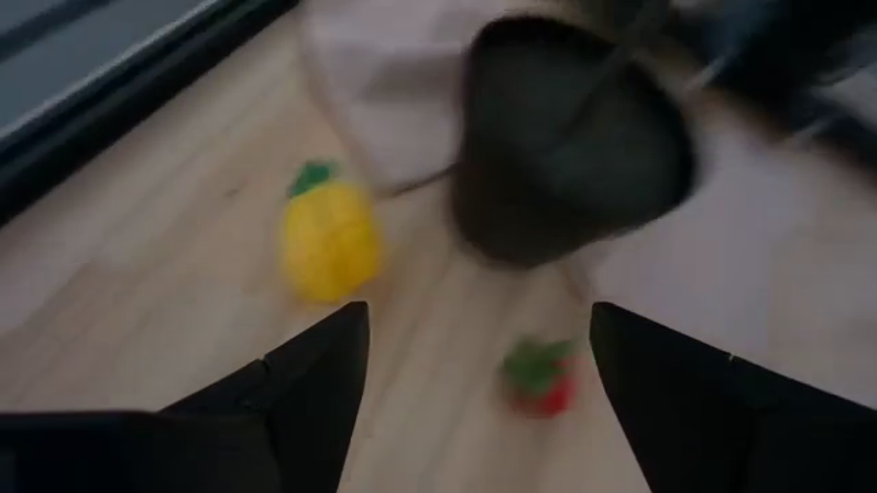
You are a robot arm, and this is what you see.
The yellow fruit has a width of four centimetres.
The overall length of the yellow fruit works out to seven centimetres.
The distance from the plant pot at (576, 151) to the strawberry at (539, 381) is eleven centimetres.
The strawberry is at a depth of twenty-one centimetres.
